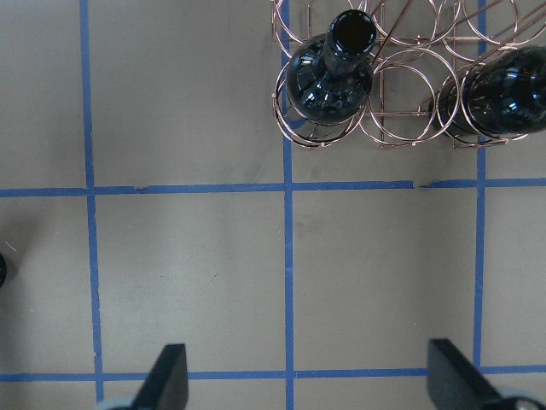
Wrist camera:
[request] Give the two-axis move, ignoring depth, that centers the gripper on the basket @ x=401, y=128. Measure in m. Return JSON. Positive means right and up.
[reply] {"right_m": 0.141, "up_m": 0.121}
[request] By how much should the gripper move forward to bring its tips level with the basket @ x=401, y=128 in m? Return JSON.
[reply] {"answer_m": 0.333}
